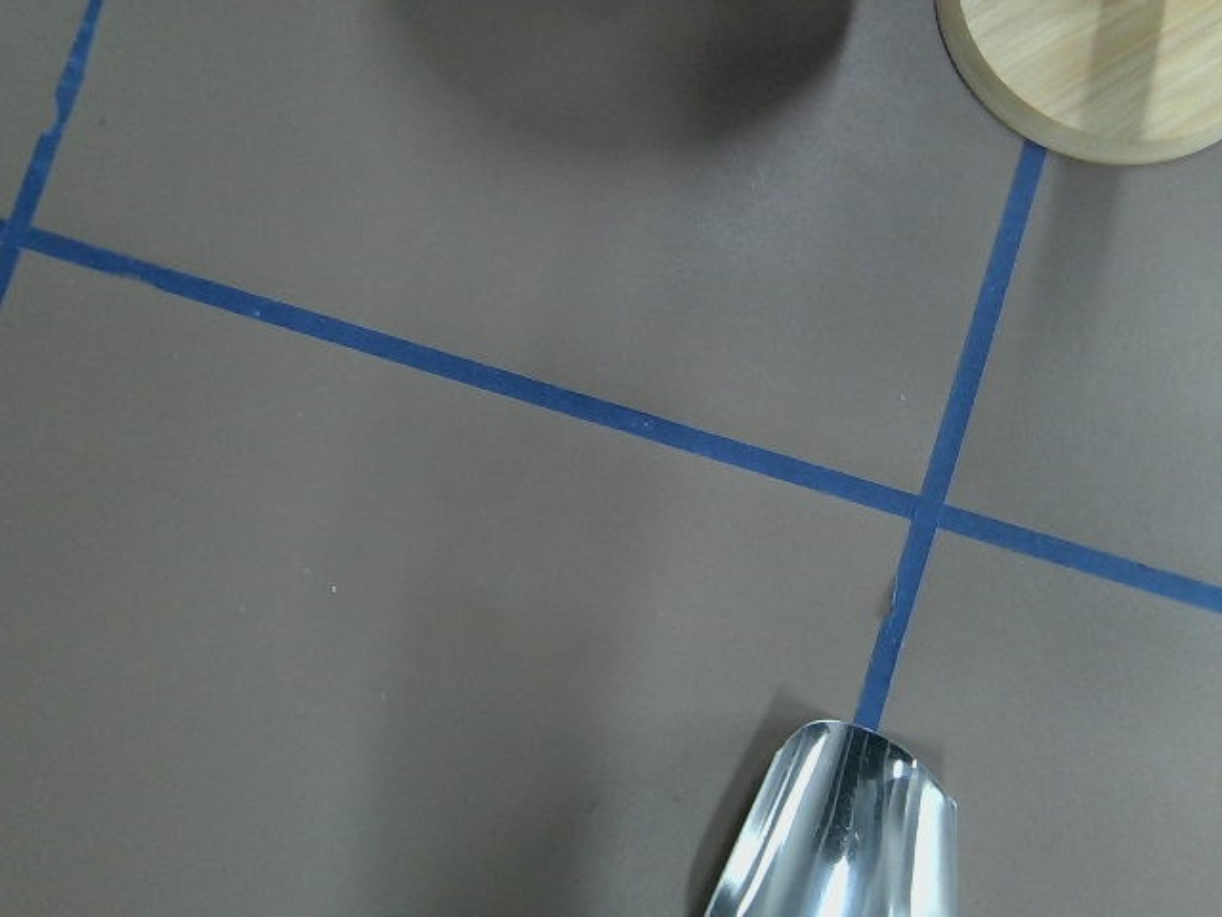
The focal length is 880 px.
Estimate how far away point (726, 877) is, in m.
0.325
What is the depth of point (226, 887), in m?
0.351
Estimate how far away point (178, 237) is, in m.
0.371
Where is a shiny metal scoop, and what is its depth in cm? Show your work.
Pixel: (846, 835)
Endpoints: (747, 818), (955, 818)
Size in pixels = 955 - 747 = 208 px
True size: about 7.9 cm
Depth = focal length * true size / size in pixels = 880 * 7.9 / 208 = 33.4 cm
